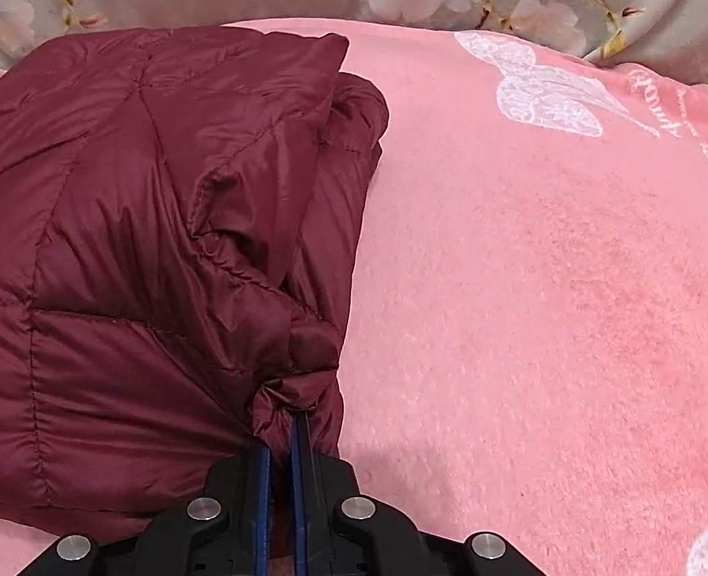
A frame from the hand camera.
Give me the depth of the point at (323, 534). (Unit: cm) 6.9 cm.
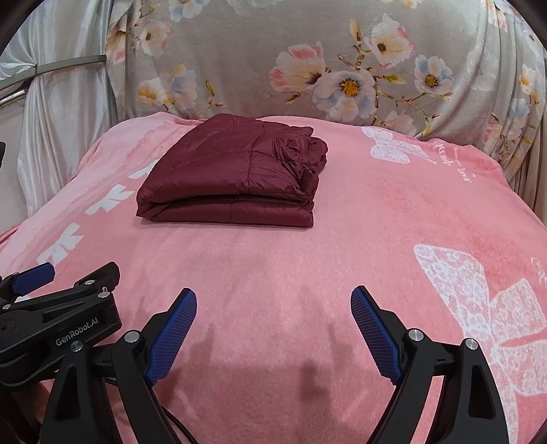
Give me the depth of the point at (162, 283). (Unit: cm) 19.9 cm.
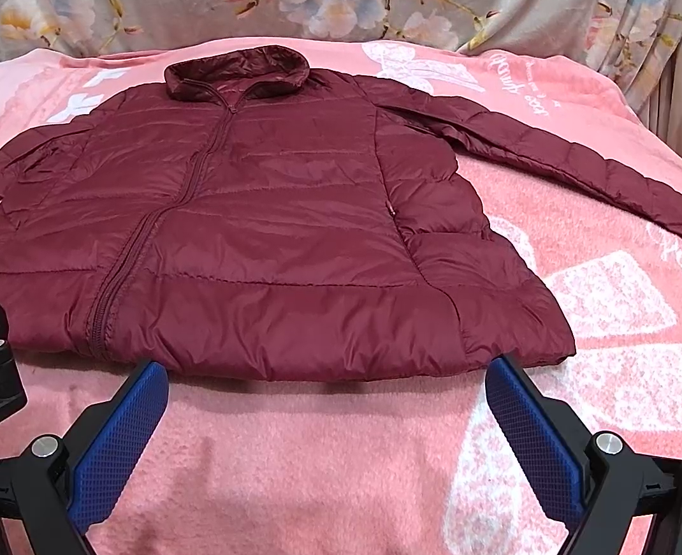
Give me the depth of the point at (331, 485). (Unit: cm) 18.1 cm.
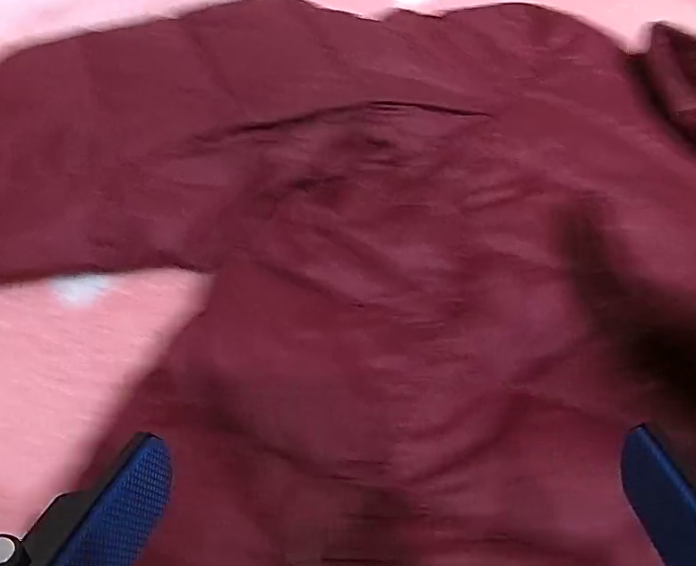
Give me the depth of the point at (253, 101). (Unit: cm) 24.5 cm.
